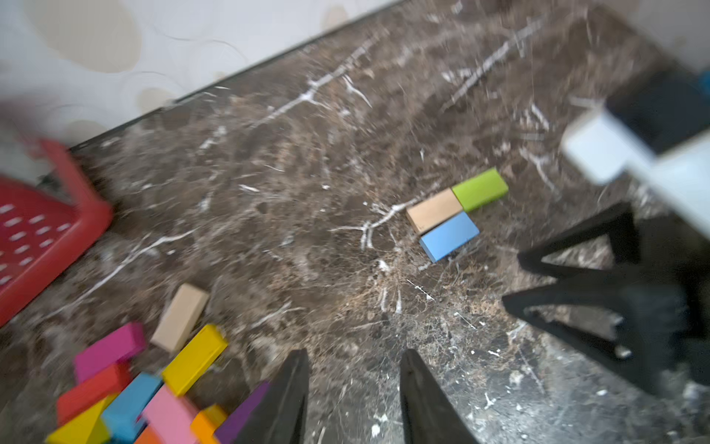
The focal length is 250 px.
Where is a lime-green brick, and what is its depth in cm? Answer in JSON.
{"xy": [477, 191], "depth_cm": 29.5}
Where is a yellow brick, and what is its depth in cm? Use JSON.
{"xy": [200, 352], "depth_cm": 25.6}
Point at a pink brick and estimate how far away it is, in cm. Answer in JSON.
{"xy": [124, 343], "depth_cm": 26.3}
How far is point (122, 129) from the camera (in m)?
0.39
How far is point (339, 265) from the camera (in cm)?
29.2
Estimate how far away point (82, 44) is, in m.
0.32
